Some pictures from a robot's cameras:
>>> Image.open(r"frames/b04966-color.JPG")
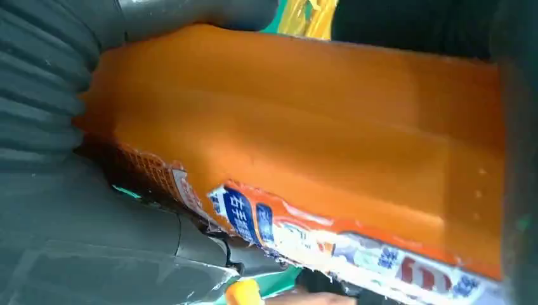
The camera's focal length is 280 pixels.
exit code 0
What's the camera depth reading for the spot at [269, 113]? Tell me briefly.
Roughly 7.1 centimeters.
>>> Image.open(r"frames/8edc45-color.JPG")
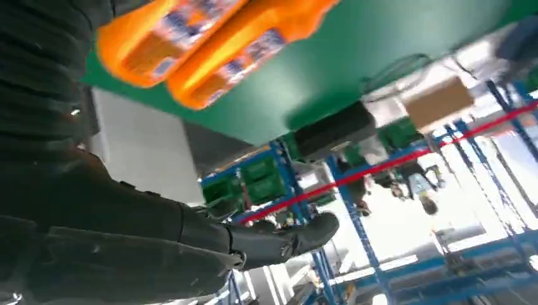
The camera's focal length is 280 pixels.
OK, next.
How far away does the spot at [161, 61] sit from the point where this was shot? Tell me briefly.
Around 31.8 centimeters.
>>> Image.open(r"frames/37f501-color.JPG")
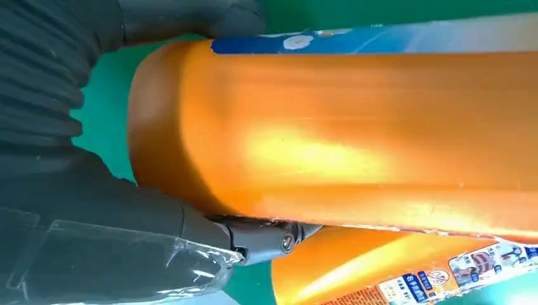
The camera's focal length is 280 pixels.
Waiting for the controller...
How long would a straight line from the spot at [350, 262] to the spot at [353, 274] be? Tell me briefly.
Approximately 0.8 centimeters.
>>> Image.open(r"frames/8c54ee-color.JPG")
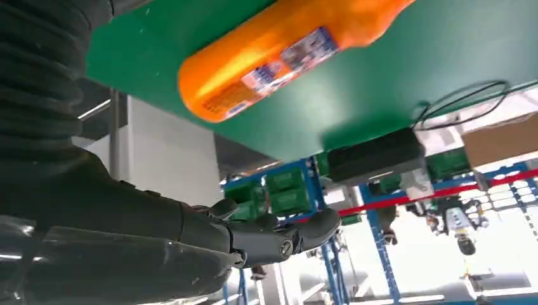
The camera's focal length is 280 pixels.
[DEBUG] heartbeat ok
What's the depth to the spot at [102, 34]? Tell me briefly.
27.6 centimeters.
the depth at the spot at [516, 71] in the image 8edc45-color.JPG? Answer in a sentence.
I'd say 83.9 centimeters.
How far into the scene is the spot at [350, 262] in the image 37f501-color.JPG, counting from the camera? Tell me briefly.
Roughly 19.5 centimeters.
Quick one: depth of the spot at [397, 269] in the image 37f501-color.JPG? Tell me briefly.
Close to 18.6 centimeters.
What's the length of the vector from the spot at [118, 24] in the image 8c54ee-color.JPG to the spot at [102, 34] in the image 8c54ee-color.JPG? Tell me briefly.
About 2.2 centimeters apart.
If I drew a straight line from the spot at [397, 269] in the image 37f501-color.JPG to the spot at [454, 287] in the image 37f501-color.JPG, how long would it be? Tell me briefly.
Straight line: 4.1 centimeters.
